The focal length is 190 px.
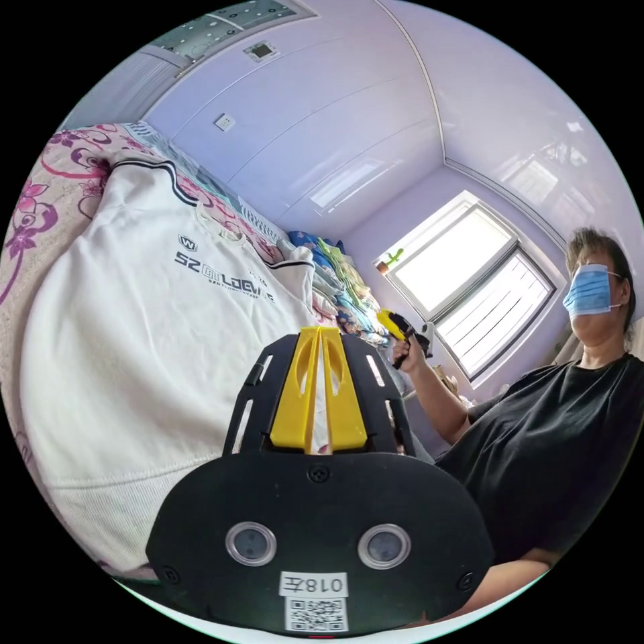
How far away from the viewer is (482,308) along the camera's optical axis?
1.776 m

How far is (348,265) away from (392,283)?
0.614 m

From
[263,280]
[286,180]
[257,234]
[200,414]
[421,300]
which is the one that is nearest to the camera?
[200,414]

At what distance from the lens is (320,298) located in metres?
1.032

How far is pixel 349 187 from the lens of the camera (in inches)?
72.09

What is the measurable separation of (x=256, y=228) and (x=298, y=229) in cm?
99.9

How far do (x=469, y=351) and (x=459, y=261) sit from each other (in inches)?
41.63

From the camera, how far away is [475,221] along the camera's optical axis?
1.713 m

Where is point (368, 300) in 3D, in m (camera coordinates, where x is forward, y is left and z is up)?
(1.667, -0.395, 0.243)

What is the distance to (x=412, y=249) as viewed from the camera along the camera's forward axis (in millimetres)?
2110

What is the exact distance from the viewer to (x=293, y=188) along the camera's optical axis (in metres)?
1.604

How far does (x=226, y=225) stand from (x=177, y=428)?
2.693ft

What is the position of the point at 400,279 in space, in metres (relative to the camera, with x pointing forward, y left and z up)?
(2.137, -0.911, 0.585)

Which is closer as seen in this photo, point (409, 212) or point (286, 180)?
point (286, 180)

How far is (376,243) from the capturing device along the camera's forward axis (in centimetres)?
224.8

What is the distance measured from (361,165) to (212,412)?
2433 mm

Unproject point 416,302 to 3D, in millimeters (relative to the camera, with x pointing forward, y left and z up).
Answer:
(2005, -1055, 285)

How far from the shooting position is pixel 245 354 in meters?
0.324

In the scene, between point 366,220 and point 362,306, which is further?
point 366,220

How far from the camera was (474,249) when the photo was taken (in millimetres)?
1717

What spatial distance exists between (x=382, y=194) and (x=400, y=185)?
31.8cm

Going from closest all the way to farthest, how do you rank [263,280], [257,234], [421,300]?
[263,280] < [257,234] < [421,300]

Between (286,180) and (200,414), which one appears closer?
(200,414)
